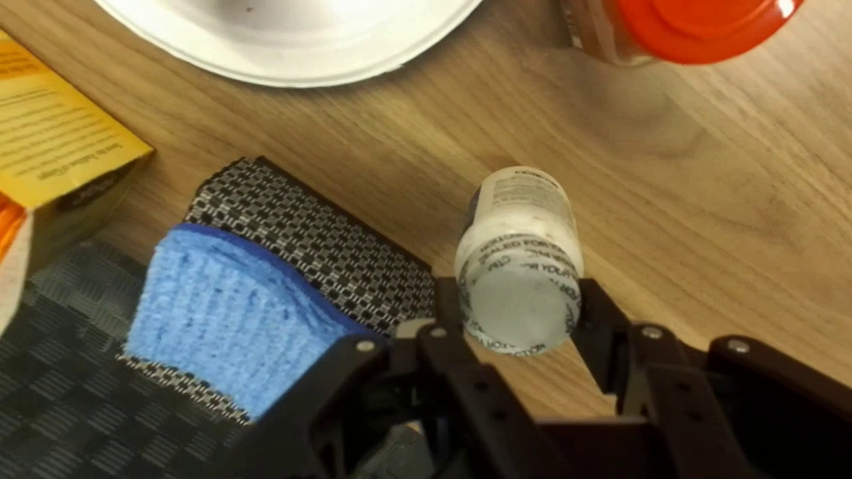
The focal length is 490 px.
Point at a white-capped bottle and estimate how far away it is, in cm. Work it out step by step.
Pixel: (519, 258)
Edge pixels: (455, 272), (580, 250)
Size in the image = sqrt((580 - 455)^2 + (272 - 250)^2) = 127 px
Physical size: about 4.2 cm
Distance = focal length * physical size / size in the image = 490 * 4.2 / 127 = 16.2 cm
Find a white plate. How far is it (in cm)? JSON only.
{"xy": [300, 44], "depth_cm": 20.8}
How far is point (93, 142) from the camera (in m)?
0.225
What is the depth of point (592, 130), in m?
0.230
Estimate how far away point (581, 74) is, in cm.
22.0
